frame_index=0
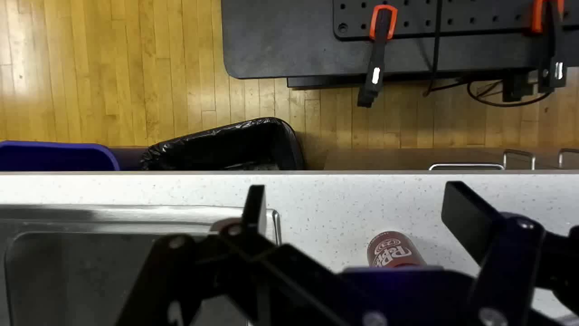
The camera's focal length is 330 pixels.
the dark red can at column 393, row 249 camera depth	34 centimetres
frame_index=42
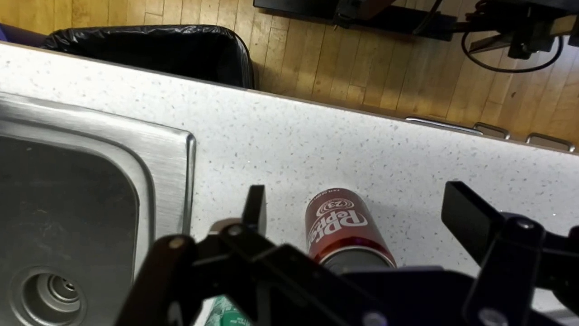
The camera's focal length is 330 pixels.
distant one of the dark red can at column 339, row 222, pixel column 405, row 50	pixel column 405, row 50
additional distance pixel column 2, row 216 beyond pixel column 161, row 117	17 centimetres
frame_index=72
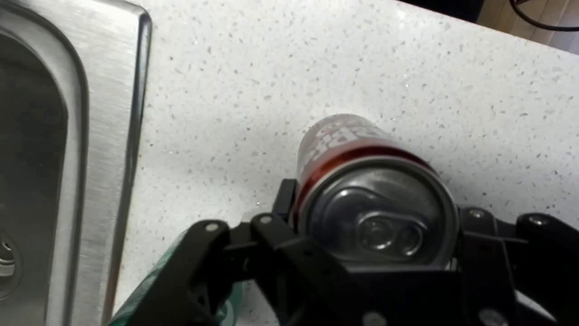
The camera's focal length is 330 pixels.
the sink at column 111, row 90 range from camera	20 centimetres
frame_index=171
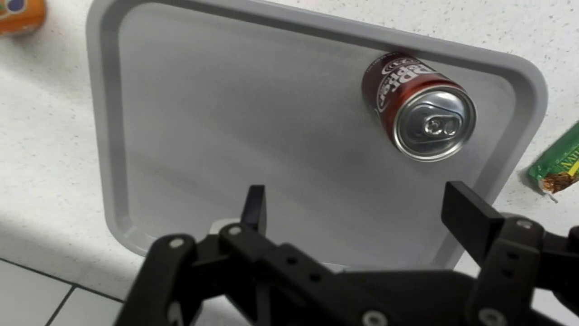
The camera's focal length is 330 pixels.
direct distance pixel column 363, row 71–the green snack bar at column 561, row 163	22 centimetres
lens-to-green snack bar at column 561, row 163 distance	33 centimetres
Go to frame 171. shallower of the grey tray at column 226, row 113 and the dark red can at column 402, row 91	the dark red can
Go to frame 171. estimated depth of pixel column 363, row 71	30 centimetres
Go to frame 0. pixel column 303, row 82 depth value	114 centimetres
